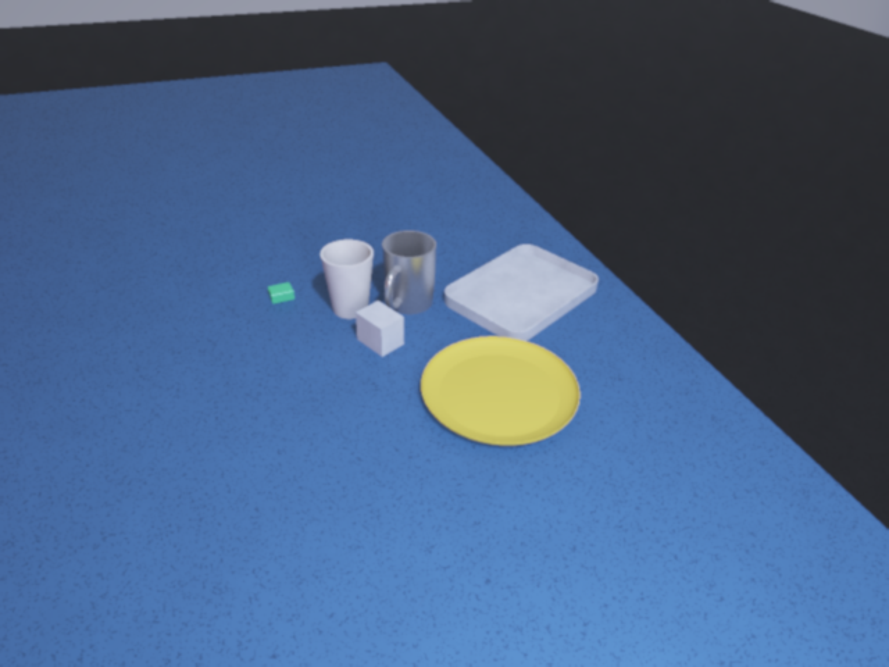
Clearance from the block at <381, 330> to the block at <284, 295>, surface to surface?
about 12.9 cm
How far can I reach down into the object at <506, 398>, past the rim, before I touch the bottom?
about 1.2 cm
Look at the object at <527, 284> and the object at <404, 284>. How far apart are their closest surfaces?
about 1.5 cm
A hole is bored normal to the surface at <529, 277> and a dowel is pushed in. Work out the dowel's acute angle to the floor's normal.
about 0 deg
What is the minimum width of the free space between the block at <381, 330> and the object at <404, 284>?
about 0.7 cm
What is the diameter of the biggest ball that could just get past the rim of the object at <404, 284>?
about 6.5 cm
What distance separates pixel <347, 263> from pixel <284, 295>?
about 10.0 cm
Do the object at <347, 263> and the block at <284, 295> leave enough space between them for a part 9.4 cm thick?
no
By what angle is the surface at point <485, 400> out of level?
about 0 deg
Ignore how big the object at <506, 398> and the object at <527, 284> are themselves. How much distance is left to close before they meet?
about 1.0 cm
